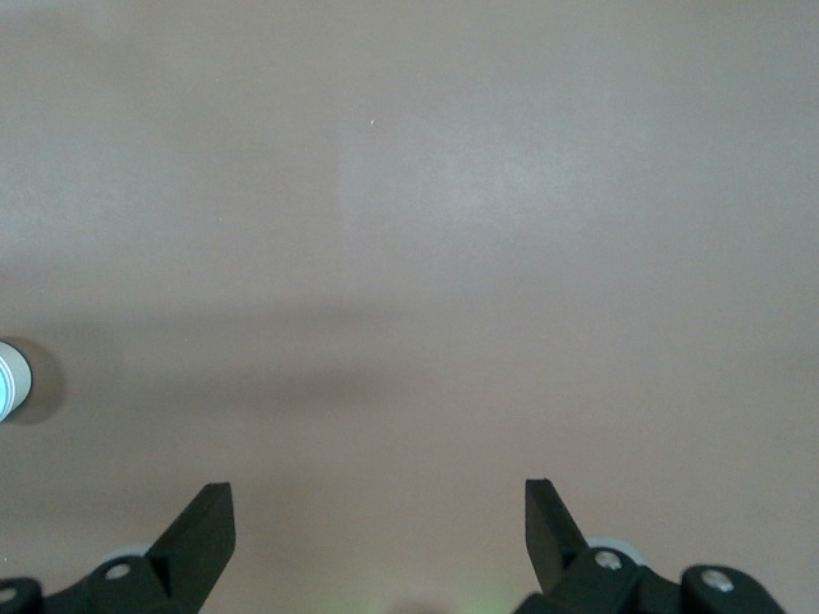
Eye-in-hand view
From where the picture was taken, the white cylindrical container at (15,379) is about 61.9 cm away.
